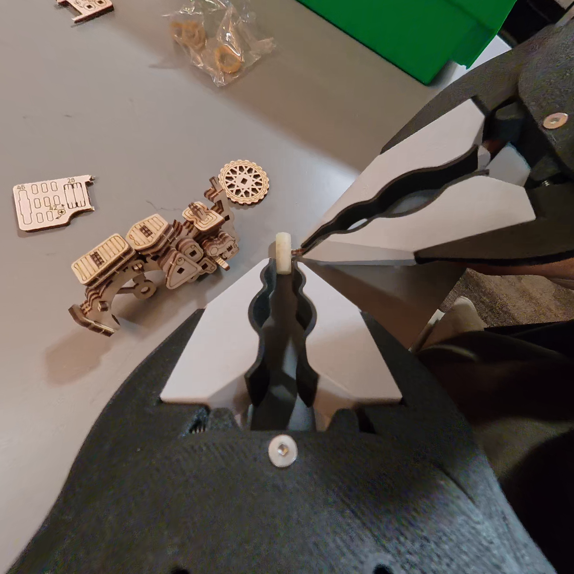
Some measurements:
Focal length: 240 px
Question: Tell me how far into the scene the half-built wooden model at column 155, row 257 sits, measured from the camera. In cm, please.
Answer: The half-built wooden model at column 155, row 257 has a depth from the camera of 11.6 centimetres.

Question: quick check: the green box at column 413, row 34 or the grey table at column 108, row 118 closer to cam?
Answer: Of the green box at column 413, row 34 and the grey table at column 108, row 118, the shallower in depth is the grey table.

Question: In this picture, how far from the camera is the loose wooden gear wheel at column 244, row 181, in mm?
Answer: The loose wooden gear wheel at column 244, row 181 appears at a camera distance of 164 millimetres.

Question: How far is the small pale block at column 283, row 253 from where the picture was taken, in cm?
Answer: The small pale block at column 283, row 253 sits 14.8 centimetres from the camera.

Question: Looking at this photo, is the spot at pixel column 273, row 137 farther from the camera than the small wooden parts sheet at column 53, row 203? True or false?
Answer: True

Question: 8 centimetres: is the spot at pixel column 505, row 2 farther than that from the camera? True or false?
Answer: True

